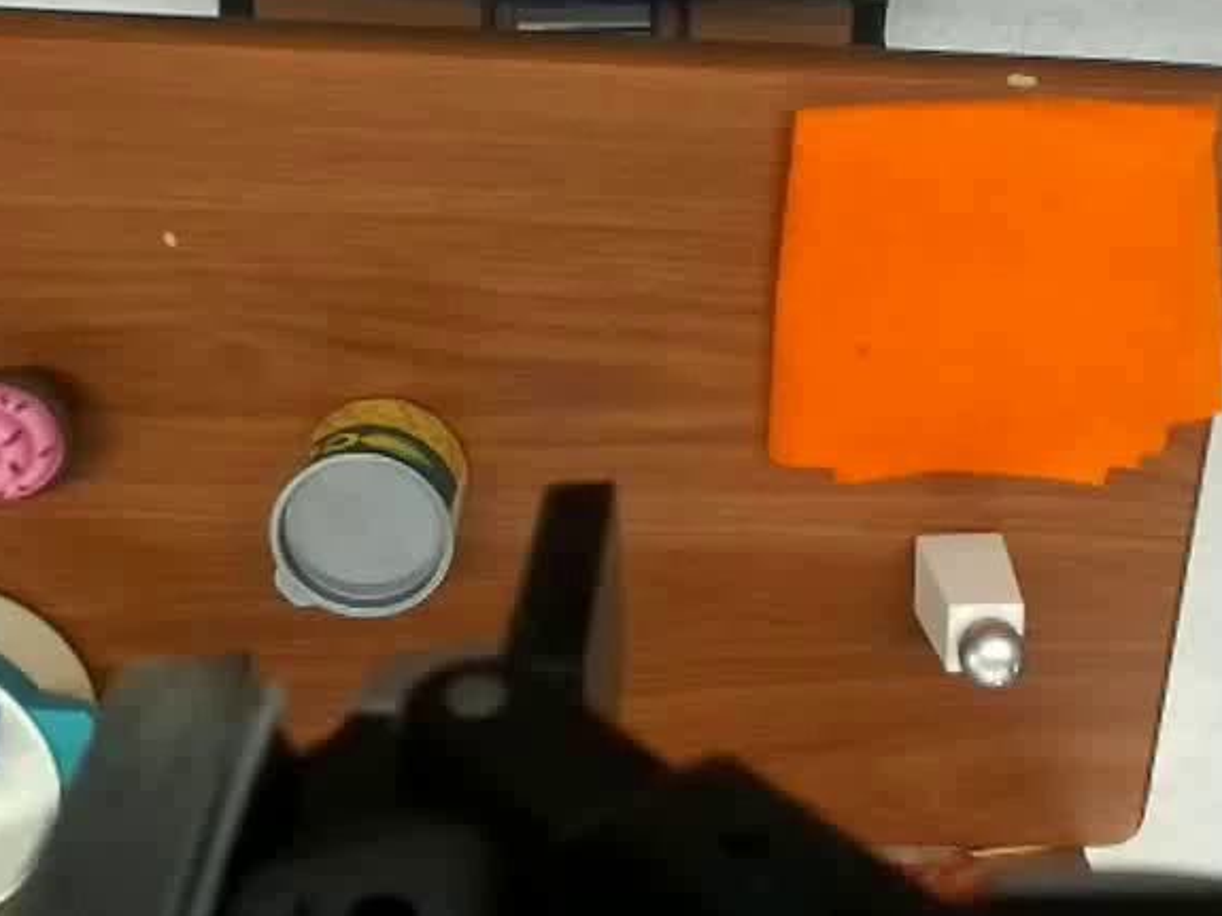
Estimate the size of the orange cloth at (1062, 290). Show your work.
True size ≈ 17.4 cm
Edge pixels: (779, 288), (1221, 292)
Apparent size = √((1221 − 779)² + (292 − 288)²) = 442 px
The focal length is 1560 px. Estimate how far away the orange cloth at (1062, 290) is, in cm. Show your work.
Distance from the camera = focal length × true size ÷ apparent size = 1560 × 17.4 ÷ 442 = 61.4 cm
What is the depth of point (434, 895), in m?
0.113
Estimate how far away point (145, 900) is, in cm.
9.0
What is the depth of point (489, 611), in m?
0.641
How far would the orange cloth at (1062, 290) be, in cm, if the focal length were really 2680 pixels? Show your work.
Distance from the camera = focal length × true size ÷ apparent size = 2680 × 17.4 ÷ 442 = 105.5 cm
